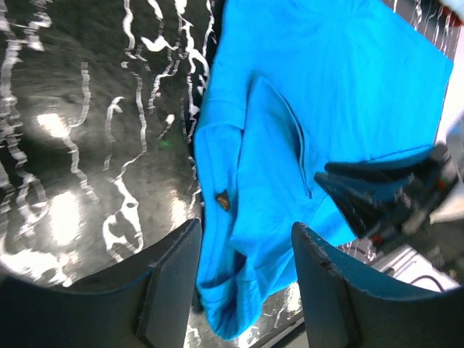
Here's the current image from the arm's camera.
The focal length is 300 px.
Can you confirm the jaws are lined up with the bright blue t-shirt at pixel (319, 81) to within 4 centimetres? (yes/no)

No

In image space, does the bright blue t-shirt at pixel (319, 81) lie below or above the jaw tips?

Above

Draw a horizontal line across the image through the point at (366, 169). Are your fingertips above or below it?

Below

